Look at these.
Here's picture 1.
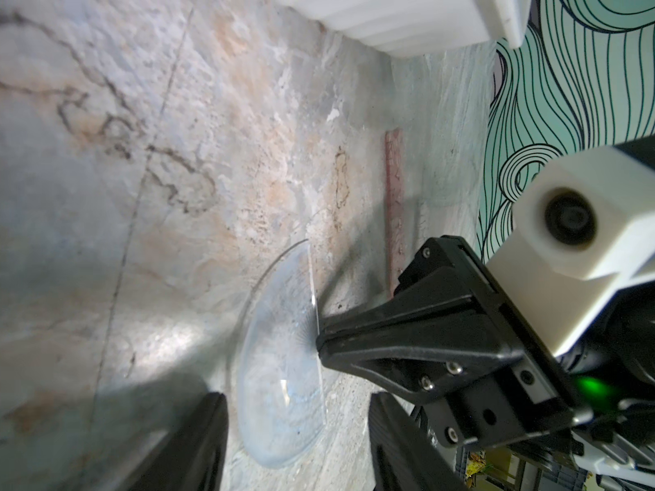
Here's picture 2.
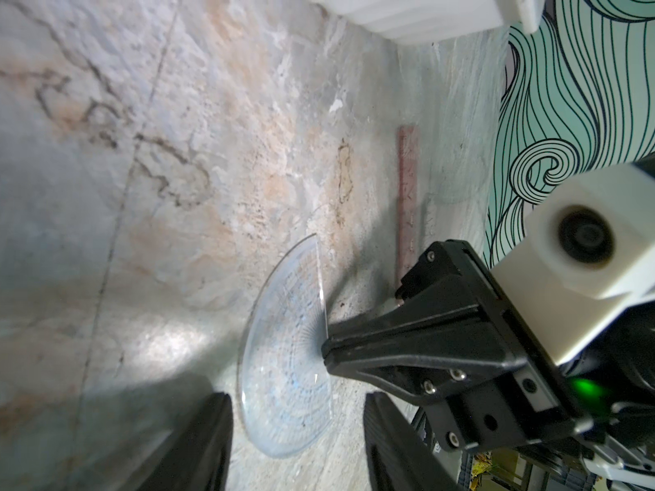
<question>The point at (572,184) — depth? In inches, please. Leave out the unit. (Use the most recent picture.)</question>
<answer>4.6</answer>
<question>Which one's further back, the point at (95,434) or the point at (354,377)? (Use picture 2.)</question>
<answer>point at (354,377)</answer>
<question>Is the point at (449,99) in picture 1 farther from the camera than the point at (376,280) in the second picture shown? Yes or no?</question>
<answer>Yes.</answer>
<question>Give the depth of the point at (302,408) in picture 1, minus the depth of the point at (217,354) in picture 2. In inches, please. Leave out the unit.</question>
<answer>2.0</answer>
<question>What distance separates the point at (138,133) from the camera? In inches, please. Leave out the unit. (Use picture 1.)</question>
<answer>2.6</answer>
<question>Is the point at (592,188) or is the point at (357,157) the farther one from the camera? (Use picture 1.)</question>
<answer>point at (357,157)</answer>
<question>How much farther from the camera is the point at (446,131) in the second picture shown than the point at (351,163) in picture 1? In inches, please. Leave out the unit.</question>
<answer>4.9</answer>
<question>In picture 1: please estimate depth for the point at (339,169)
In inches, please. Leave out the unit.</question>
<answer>5.8</answer>
